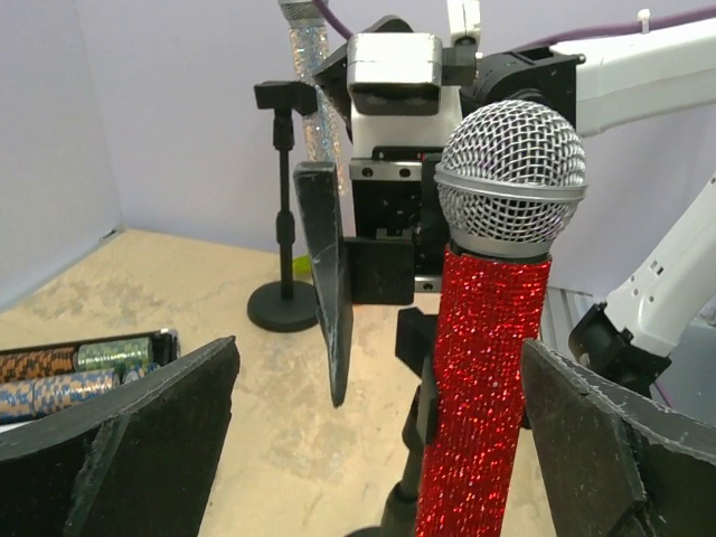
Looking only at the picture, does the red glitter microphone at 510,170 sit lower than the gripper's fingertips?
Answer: No.
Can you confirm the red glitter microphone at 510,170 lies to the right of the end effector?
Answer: Yes
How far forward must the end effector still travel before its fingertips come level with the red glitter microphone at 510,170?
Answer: About 5.8 cm along the axis.
